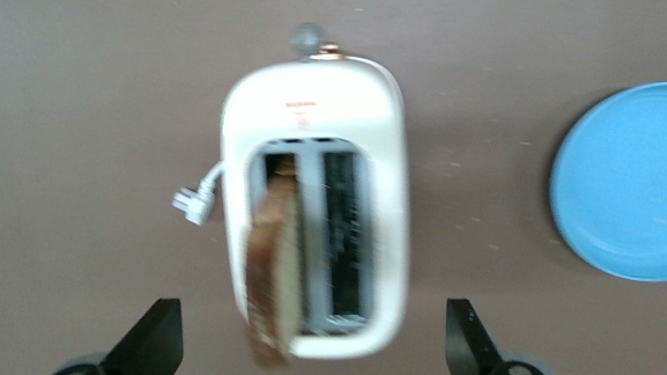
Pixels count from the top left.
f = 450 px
> Which is closer to your fingertips, the blue plate at (631, 168) or the bread slice at (274, 257)? Use a full sentence.
Between the blue plate at (631, 168) and the bread slice at (274, 257), the end effector is closest to the bread slice.
